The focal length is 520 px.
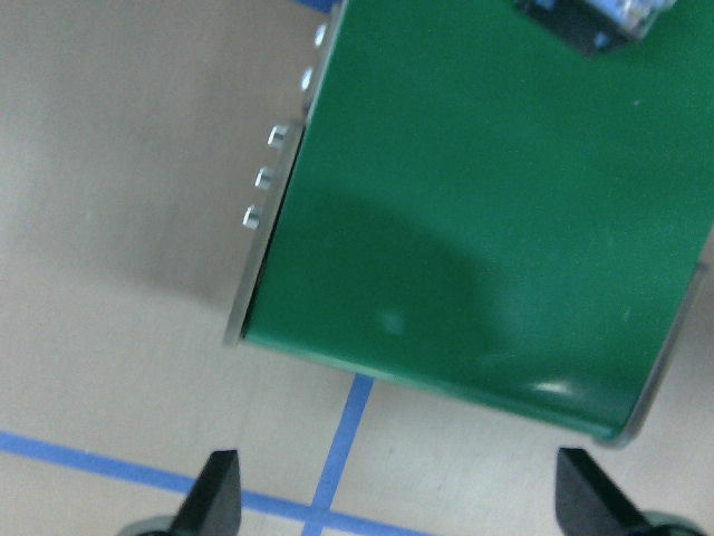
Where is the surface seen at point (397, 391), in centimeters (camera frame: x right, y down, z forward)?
(1.8, 6.3, 26.2)

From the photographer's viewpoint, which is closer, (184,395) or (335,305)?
(335,305)

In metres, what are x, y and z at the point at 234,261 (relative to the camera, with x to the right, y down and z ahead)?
(-0.059, -0.003, 0.241)

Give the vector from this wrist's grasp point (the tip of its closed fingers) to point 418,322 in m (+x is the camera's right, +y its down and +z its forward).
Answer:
(0.008, -0.039, 0.021)

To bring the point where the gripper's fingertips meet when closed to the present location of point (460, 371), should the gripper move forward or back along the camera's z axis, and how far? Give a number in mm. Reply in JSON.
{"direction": "forward", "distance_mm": 26}

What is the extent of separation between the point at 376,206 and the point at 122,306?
0.139 metres

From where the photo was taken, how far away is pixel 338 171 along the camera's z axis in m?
0.168

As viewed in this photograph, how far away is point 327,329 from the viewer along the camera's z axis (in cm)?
17.7

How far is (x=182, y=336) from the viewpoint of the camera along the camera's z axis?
9.60 inches

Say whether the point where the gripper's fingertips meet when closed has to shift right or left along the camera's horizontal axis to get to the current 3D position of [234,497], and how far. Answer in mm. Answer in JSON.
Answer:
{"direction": "left", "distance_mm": 46}

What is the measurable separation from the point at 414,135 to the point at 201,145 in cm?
10.9

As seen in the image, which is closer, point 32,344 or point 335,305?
point 335,305

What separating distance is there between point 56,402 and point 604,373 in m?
0.240

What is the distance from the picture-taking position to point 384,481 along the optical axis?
269 mm

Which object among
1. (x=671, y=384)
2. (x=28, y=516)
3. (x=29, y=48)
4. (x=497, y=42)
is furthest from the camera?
(x=671, y=384)

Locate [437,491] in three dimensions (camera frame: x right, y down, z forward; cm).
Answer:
(4.0, 11.9, 27.4)

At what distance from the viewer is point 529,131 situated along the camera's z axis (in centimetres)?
17.4

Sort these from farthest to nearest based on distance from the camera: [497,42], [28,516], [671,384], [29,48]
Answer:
[671,384] > [28,516] > [29,48] > [497,42]

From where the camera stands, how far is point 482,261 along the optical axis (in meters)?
0.180

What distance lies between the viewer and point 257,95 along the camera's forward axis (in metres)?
0.230

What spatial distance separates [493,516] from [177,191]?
0.235 m

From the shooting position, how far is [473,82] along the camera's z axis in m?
0.169

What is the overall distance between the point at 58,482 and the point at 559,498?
9.06 inches

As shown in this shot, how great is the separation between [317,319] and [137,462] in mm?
143

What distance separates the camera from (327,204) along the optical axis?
16.9cm

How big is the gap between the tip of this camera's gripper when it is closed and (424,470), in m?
0.123
